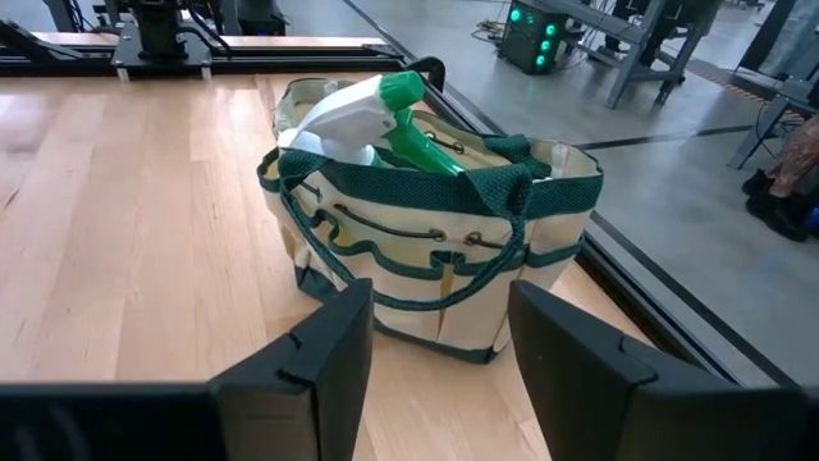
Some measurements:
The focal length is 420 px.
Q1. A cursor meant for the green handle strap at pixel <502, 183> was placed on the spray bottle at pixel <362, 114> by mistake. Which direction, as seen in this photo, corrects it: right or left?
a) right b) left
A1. a

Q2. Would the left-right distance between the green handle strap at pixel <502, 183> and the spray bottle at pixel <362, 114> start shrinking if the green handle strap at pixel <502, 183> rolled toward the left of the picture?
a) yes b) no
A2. a

